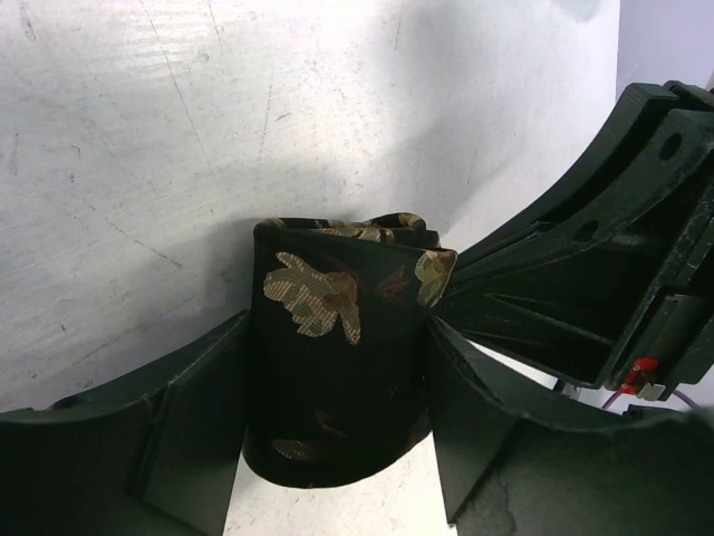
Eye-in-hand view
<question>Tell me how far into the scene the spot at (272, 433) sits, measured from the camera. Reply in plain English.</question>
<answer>Along the camera's viewing axis, the spot at (272, 433) is 12.2 centimeters out.</answer>
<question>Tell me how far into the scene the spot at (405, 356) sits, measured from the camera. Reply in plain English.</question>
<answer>Along the camera's viewing axis, the spot at (405, 356) is 12.6 centimeters out.</answer>
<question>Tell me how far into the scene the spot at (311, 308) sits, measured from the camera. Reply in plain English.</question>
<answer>Along the camera's viewing axis, the spot at (311, 308) is 11.6 centimeters out.</answer>
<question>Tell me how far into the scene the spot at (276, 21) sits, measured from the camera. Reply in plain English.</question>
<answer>Along the camera's viewing axis, the spot at (276, 21) is 14.6 centimeters out.</answer>
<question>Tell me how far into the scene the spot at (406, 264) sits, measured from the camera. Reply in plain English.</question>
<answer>Along the camera's viewing axis, the spot at (406, 264) is 11.9 centimeters out.</answer>
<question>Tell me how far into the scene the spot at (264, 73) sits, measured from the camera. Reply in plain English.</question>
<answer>Along the camera's viewing axis, the spot at (264, 73) is 14.6 centimeters out.</answer>
